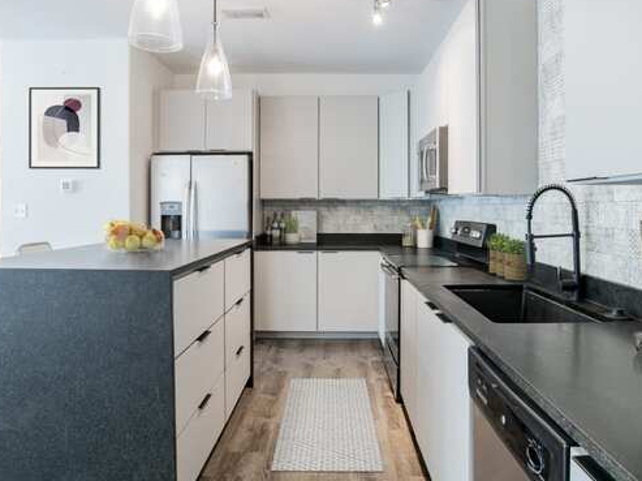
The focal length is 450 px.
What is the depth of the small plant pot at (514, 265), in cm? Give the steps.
Edge pixels: (514, 253), (514, 281)
Actual span ≈ 13.6 cm
Span in the image = 281 - 253 = 28 px
Distance from the camera = focal length · actual span / span in the image = 450 · 13.6 / 28 = 218.6 cm
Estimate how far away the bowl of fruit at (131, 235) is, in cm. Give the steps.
Edge pixels: (105, 233), (164, 241)
Actual span ≈ 28.3 cm
Span in the image = √((164 - 105)² + (241 - 233)²) = 60 px
Distance from the camera = focal length · actual span / span in the image = 450 · 28.3 / 60 = 212.2 cm
